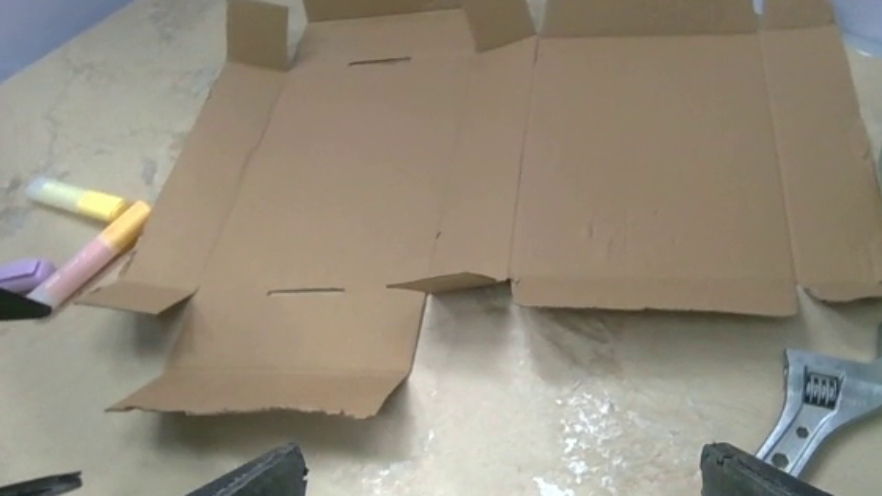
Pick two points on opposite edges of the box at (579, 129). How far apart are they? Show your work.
Physical span ≈ 56.0 cm
Edges: (145, 231), (846, 67)
Span in pixels = √((846 - 145)² + (231 - 67)²) = 720 px
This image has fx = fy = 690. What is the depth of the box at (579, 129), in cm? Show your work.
Distance = focal length × physical span / span in pixels = 690 × 56.0 / 720 = 53.7 cm
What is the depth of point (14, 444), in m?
0.461
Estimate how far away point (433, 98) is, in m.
0.584
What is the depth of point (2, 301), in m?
0.326
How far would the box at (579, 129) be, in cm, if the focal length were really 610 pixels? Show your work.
Distance = focal length × physical span / span in pixels = 610 × 56.0 / 720 = 47.4 cm
